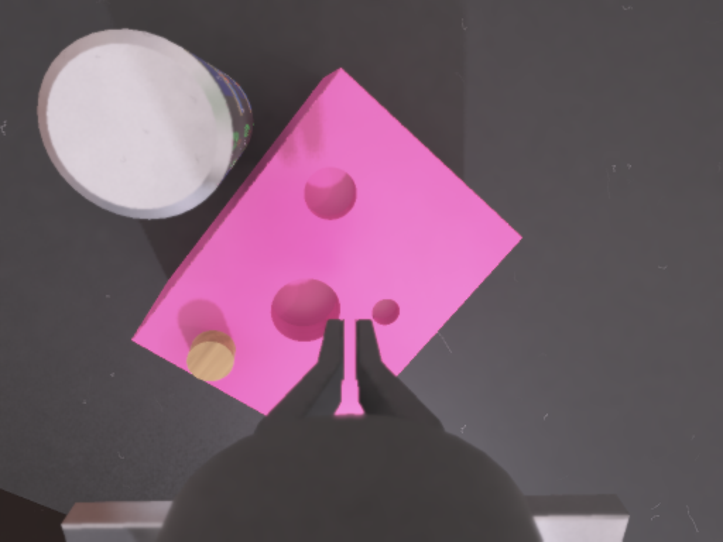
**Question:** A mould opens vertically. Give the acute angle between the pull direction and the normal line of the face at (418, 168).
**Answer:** 0 deg

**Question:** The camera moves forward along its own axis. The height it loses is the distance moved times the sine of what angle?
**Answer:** 68 deg

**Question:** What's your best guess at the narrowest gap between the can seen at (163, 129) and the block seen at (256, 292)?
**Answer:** 1 cm

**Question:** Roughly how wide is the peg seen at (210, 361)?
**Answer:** 2 cm

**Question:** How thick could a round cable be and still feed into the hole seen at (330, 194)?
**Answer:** 2 cm

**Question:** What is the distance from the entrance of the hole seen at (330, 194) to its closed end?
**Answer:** 1 cm

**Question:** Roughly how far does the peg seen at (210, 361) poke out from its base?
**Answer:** 1 cm

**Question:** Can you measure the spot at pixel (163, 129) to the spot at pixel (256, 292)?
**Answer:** 10 cm

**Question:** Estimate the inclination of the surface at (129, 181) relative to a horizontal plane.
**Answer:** 0 deg

